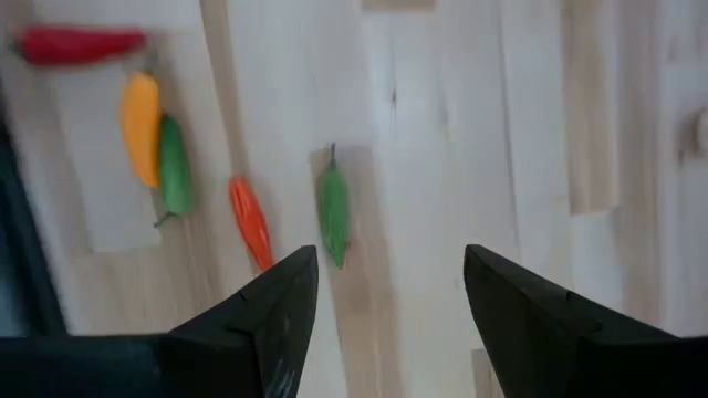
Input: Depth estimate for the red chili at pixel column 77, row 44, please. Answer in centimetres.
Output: 16.7
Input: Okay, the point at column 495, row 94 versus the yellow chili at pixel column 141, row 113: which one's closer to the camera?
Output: yellow chili at pixel column 141, row 113
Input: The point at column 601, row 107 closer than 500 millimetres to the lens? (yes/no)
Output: Yes.
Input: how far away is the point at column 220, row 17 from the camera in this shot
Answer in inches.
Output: 7.4
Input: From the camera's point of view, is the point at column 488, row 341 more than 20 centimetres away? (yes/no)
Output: No.
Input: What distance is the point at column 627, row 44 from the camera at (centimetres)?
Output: 24.8
